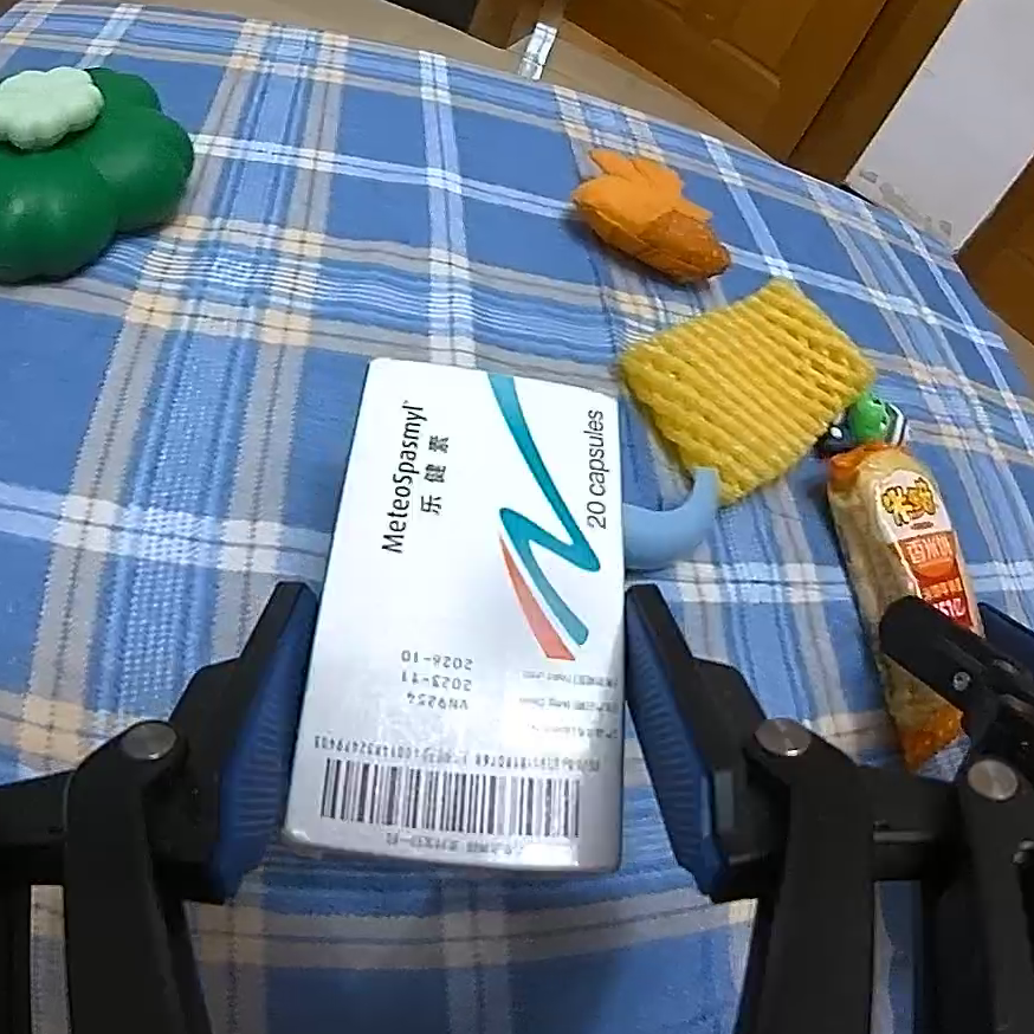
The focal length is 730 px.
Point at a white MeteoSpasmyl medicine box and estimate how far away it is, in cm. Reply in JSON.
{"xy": [461, 712], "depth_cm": 10.1}
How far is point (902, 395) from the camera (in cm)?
27.2
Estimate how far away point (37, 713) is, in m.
0.118
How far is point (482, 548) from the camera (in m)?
0.118
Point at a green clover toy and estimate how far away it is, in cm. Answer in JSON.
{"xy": [41, 167], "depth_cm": 17.0}
